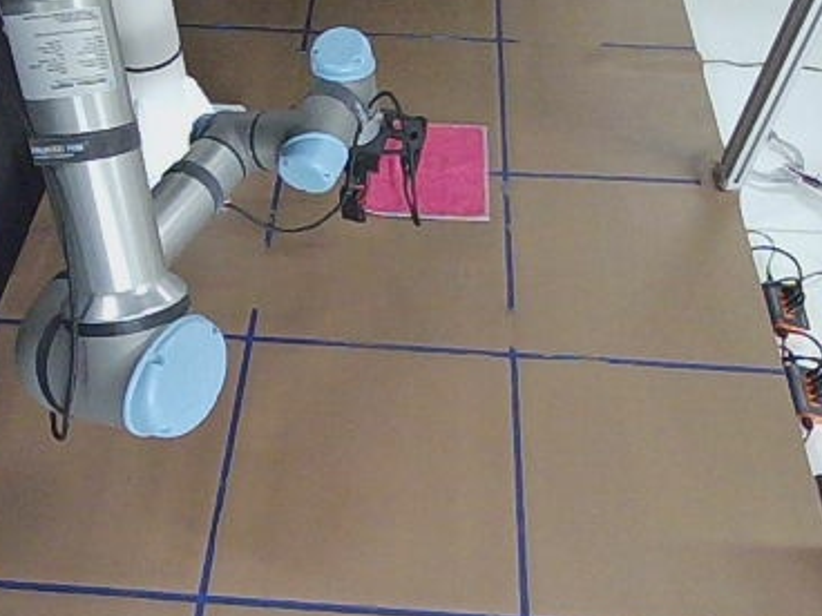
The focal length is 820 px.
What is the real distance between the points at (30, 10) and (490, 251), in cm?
86.9
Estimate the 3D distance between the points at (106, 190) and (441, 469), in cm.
61.1
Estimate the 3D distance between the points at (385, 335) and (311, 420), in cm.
18.6
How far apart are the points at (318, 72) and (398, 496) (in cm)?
55.5
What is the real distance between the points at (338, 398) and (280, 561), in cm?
25.6
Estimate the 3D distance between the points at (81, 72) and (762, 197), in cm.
136.6
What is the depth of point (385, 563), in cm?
105.1
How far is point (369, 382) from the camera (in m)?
1.210
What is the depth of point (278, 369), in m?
1.222
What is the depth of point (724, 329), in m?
1.268
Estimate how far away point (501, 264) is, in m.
1.345
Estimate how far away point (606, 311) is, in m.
1.294
